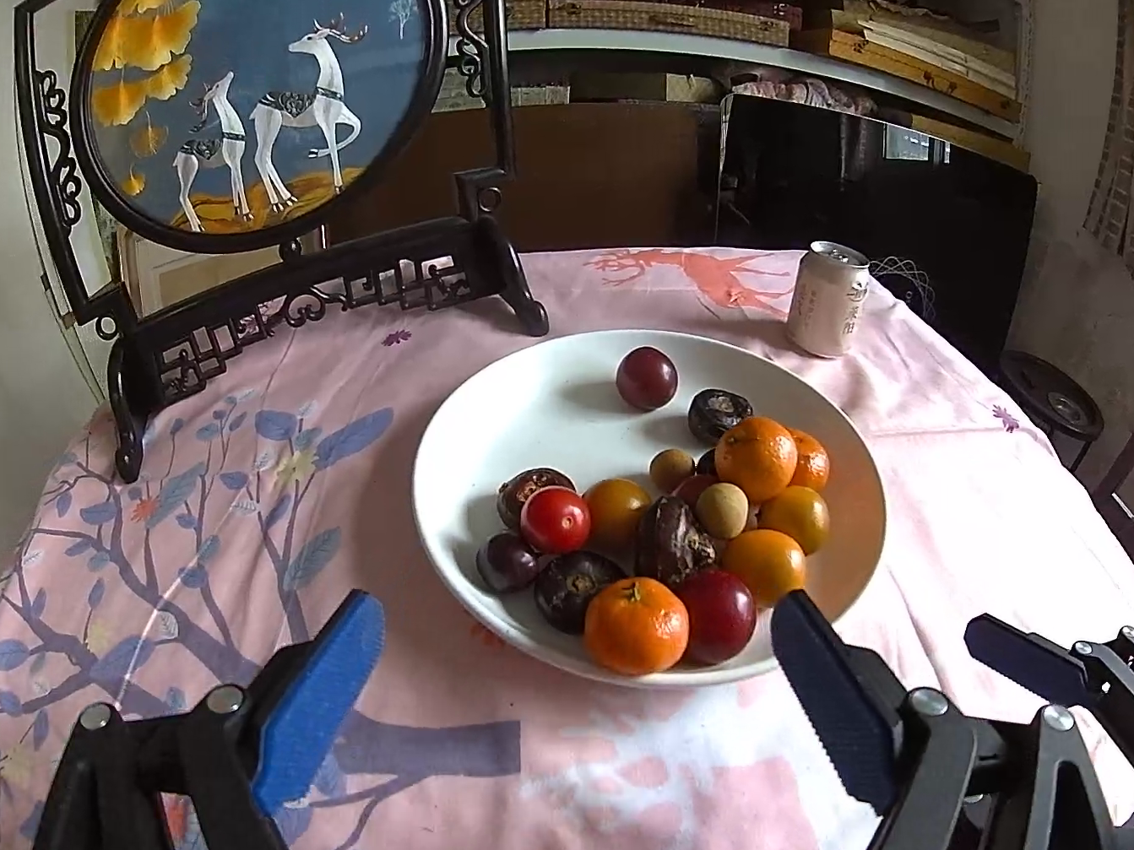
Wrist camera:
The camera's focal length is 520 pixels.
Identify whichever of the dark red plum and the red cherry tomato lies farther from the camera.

the red cherry tomato

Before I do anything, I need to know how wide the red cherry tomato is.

3.1 cm

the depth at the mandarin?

17.1 cm

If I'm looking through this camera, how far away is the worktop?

16.9 cm

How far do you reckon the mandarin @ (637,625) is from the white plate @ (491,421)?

17.7 cm

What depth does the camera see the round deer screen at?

25.2 cm

